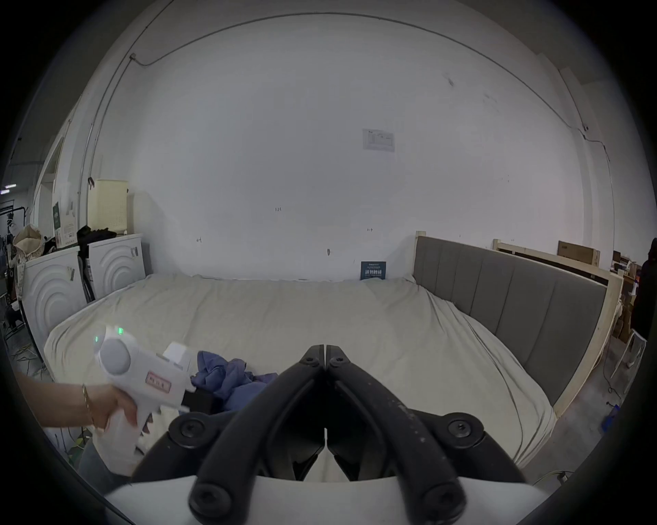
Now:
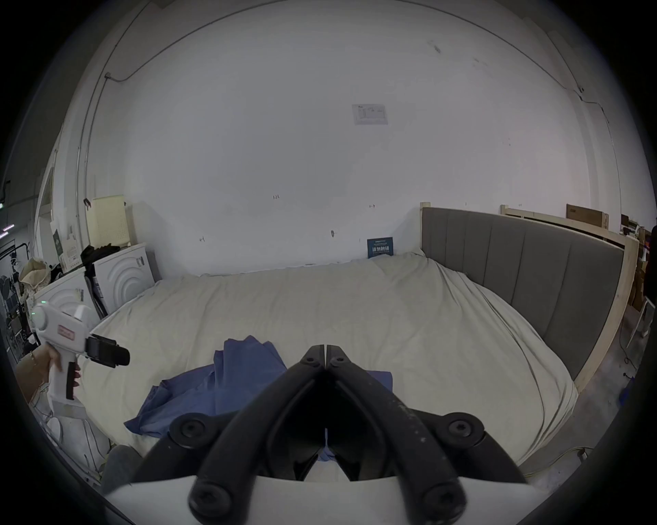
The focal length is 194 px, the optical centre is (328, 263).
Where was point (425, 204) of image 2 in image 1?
[421, 233]
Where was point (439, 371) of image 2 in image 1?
[423, 390]
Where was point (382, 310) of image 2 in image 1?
[372, 331]
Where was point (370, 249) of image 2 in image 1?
[363, 271]
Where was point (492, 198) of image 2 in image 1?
[486, 232]
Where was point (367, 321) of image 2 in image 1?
[357, 340]
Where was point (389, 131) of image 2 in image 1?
[394, 159]
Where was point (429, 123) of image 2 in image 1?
[434, 155]
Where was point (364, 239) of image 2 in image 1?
[358, 260]
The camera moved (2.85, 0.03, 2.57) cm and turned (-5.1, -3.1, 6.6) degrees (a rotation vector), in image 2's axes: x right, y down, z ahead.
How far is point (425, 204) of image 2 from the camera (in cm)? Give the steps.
In image 1: (421, 233)
Lens distortion: too large to triangulate
Depth by eye ≈ 110.2 cm
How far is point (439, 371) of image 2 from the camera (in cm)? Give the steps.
In image 1: (423, 390)
Lens distortion: too large to triangulate
Depth by eye ≈ 34.2 cm
